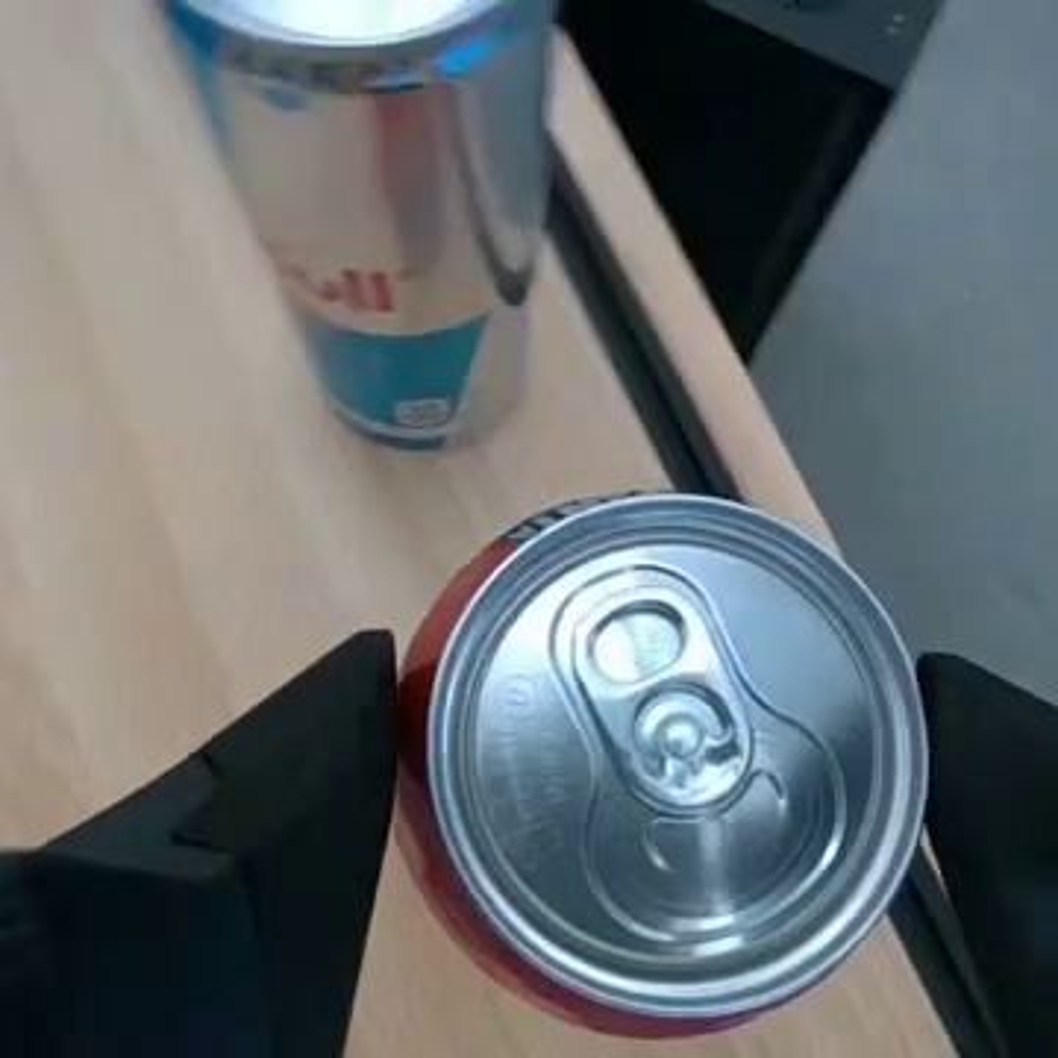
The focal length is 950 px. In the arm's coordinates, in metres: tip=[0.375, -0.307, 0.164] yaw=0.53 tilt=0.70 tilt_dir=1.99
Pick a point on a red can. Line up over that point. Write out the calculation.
Red can: pixel (671, 750)
Where the gripper would land: (667, 693)
Offset right in the picture ~ -0.002 m
Offset up in the picture ~ -0.008 m
Picture right, in the arm's axes = (cos(yaw), sin(yaw)) = (cos(0.53), sin(0.53)) = (0.863, 0.506)
Picture up, in the arm's axes = (-sin(yaw), cos(yaw)) = (-0.506, 0.863)
Move = offset right * picture right + offset up * picture up = -0.002 * (0.863, 0.506) + (-0.008) * (-0.506, 0.863) = (0.002, -0.008) m
Goal = tip + move = (0.375, -0.307) + (0.002, -0.008) = (0.377, -0.315) m
Distance to move = sqrt(0.002**2 + (-0.008)**2) = 0.008 m
Already lined up (within 0.02 m)? 0.008 < 0.02, so yes
